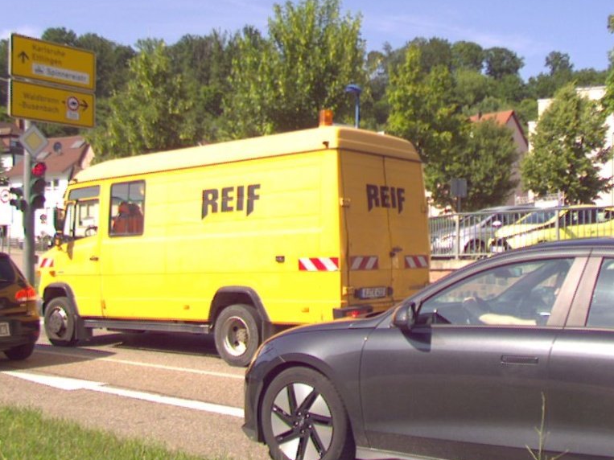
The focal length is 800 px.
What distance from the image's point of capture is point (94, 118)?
2032cm

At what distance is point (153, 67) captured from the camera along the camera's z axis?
32.0m

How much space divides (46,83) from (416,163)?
41.0 ft

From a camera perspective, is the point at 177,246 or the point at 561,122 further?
the point at 561,122

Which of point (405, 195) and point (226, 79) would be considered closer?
point (405, 195)

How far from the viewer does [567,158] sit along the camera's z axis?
1524 inches

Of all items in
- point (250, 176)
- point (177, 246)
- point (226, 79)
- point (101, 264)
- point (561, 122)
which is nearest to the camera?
point (250, 176)

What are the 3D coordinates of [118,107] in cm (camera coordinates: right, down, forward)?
(-771, -489, 3302)

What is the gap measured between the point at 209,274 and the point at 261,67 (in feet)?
45.6

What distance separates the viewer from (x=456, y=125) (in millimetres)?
27223

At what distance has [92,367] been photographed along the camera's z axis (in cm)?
988

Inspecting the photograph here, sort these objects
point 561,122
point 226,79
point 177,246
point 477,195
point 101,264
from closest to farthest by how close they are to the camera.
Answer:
1. point 177,246
2. point 101,264
3. point 226,79
4. point 561,122
5. point 477,195

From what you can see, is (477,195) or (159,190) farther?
(477,195)

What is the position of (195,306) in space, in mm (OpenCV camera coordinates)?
(-1399, 947, 10186)

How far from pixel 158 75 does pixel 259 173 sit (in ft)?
79.7

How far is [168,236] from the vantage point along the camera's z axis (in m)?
10.6

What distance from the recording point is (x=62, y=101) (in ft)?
65.4

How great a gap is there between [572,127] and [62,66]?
26472 millimetres

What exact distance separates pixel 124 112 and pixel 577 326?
101ft

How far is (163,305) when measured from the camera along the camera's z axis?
34.6 feet

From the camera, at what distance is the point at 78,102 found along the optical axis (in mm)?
20265

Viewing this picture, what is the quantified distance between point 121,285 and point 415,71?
56.9ft

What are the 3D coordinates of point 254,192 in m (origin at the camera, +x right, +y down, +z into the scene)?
(-0.62, -0.43, 9.65)
